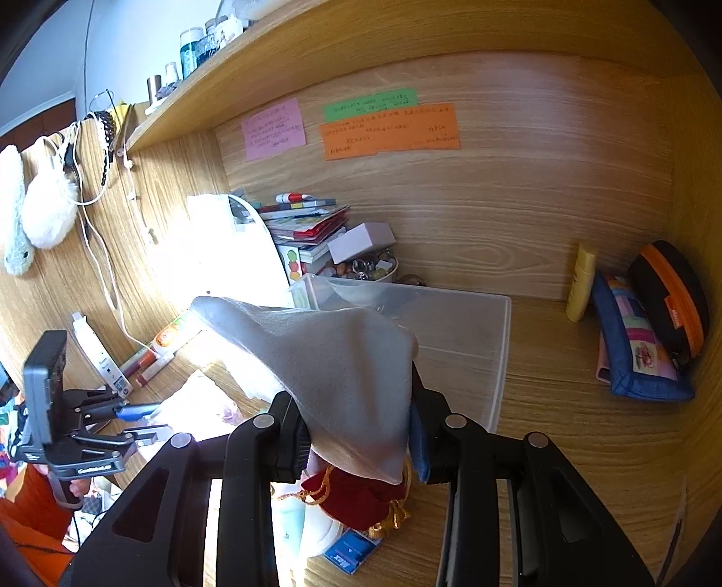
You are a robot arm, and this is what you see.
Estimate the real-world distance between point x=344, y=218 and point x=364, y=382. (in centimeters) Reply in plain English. Best guess: 37.1 cm.
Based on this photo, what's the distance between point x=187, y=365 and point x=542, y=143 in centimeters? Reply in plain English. 58.2 cm or so.
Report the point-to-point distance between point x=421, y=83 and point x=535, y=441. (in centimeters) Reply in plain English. Best guess: 38.4 cm.
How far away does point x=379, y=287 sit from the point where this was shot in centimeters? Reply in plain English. 32.2 cm from the camera.
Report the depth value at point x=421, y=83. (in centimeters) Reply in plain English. Point x=421, y=83 sits about 27.2 cm away.
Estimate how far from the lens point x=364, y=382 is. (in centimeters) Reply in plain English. 9.7 cm from the camera.
